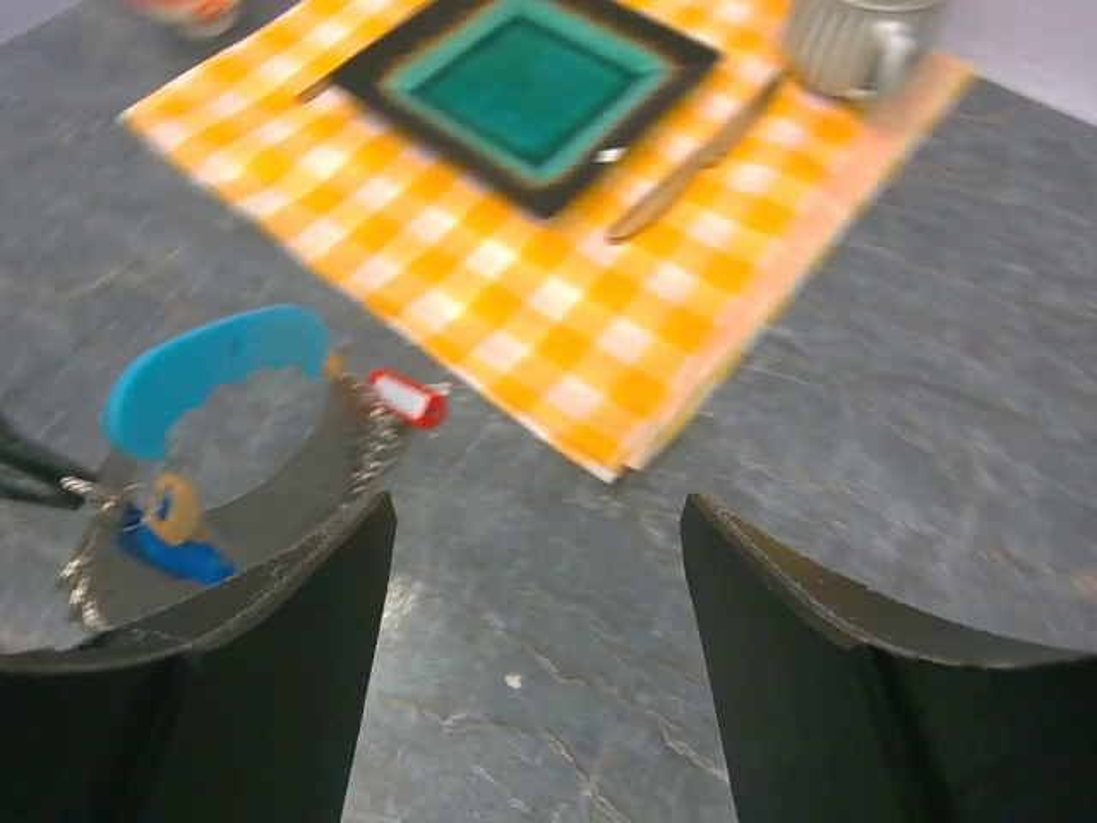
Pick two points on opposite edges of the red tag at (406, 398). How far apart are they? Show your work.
Physical size ~ 5.1 cm
Endpoints: (366, 379), (443, 417)
Size in pixels = sqrt((443 - 366)**2 + (417 - 379)**2) = 86 px
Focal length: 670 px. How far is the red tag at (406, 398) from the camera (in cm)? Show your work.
Distance from the camera = focal length * physical size / size in pixels = 670 * 5.1 / 86 = 39.7 cm
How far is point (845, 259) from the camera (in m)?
0.424
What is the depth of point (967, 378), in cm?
38.4
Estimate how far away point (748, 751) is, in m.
0.103
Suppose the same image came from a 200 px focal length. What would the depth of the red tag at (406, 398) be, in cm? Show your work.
Distance from the camera = focal length * physical size / size in pixels = 200 * 5.1 / 86 = 11.9 cm
